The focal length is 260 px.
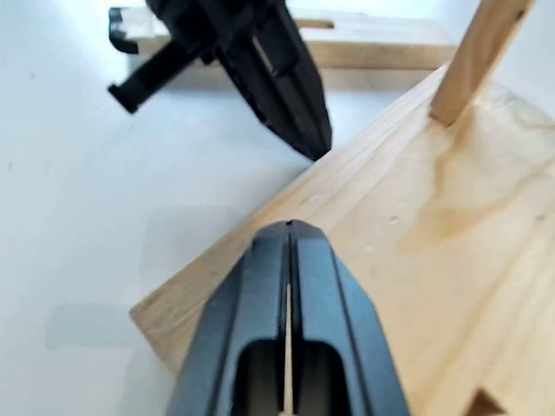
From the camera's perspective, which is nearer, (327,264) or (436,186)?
(327,264)

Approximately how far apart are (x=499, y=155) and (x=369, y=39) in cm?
12.9

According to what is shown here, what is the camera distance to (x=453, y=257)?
0.387 ft

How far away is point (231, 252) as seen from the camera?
0.108 metres

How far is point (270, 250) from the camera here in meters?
0.072

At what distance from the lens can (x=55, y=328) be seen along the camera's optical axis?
11.1cm

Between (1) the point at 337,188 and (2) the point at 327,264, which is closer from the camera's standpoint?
(2) the point at 327,264

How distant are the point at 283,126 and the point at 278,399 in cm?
11.4

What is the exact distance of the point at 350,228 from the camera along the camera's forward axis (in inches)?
4.57

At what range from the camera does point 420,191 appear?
0.430 feet

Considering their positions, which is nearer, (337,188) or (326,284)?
(326,284)

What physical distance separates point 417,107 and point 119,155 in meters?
0.185

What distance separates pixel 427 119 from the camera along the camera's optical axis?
0.519 feet

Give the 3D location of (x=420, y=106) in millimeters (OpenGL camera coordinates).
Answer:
(86, 71, -165)

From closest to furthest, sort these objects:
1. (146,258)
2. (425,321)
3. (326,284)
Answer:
(326,284), (425,321), (146,258)

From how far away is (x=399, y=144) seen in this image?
144 millimetres

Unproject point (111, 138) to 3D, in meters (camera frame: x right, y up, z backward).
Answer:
(-0.106, 0.051, -0.165)

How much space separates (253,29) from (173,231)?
104mm

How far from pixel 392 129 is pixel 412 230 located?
0.063 meters

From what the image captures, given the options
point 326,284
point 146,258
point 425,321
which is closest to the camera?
point 326,284

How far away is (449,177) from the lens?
0.138 m

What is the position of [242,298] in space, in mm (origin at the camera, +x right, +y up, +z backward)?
(-9, -18, -62)
